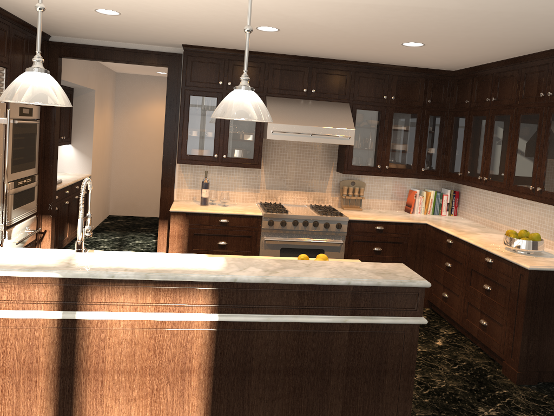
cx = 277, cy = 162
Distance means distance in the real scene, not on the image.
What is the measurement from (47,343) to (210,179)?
340 centimetres

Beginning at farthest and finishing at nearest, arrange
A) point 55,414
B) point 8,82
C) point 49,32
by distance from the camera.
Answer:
point 49,32, point 8,82, point 55,414

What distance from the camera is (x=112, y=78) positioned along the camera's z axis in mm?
8280

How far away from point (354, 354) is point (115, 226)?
6350 millimetres

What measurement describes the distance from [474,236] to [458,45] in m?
1.80

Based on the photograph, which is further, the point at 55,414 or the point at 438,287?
the point at 438,287

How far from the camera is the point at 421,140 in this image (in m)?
5.46

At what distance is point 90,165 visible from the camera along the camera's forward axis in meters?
7.15

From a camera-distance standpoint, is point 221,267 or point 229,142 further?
point 229,142

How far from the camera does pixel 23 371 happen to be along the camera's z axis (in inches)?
83.0

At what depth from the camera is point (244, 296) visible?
222 centimetres

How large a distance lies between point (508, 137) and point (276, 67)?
2409 millimetres

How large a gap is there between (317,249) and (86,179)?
3.01m

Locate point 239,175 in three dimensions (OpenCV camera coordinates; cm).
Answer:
(-43, 15, 549)

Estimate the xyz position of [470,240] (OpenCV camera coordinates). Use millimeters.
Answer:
(1758, 706, 4331)

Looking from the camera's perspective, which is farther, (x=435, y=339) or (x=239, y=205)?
(x=239, y=205)

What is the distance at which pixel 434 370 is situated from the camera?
12.2 feet

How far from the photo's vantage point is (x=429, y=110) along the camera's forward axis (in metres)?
5.44

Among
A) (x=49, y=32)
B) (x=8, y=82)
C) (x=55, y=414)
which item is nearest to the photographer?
(x=55, y=414)

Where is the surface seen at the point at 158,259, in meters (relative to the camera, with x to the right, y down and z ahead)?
(-0.58, 0.48, 2.35)

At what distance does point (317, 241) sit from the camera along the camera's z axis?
4.99 meters

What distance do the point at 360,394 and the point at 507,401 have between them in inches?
65.6

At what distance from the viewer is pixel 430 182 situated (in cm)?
583
